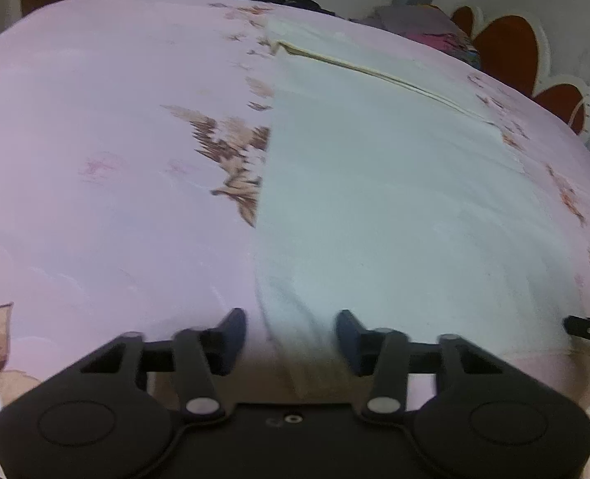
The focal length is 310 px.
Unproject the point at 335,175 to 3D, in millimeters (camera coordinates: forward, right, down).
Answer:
(220, 30, -47)

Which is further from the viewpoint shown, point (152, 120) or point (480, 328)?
point (152, 120)

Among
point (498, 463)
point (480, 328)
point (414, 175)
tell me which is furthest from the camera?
point (414, 175)

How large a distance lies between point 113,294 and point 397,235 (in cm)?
17.6

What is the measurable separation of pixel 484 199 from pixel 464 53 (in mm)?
1607

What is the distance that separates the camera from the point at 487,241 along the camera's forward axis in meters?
0.23

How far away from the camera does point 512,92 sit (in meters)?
0.70

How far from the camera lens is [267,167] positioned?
8.12 inches

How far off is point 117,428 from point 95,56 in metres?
0.39

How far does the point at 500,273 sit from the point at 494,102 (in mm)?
580

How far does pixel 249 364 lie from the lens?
0.13 m

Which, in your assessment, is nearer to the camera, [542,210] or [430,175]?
[430,175]

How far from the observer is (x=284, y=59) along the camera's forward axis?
1.112ft

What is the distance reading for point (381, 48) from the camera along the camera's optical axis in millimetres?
497

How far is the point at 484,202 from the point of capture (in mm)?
263

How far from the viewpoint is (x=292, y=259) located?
168 millimetres

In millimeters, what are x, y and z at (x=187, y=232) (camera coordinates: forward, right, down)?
(161, -58, -4)
